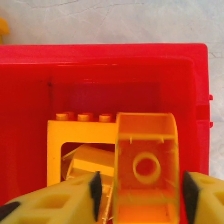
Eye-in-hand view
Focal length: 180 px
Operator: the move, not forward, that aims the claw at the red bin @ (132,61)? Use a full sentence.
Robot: To line the gripper up with the red bin @ (132,61), it should move 5 mm to the left and 55 mm up.
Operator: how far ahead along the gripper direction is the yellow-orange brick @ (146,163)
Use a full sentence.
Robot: The gripper's remaining advance to be level with the yellow-orange brick @ (146,163) is 13 mm.
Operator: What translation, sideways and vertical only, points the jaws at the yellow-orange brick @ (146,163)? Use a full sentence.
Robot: The lateral and vertical move bringing the gripper in line with the yellow-orange brick @ (146,163) is 3 mm to the right and 0 mm up.
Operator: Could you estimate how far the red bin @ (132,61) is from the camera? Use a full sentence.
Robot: In this image, the depth of the red bin @ (132,61) is roughly 91 mm.
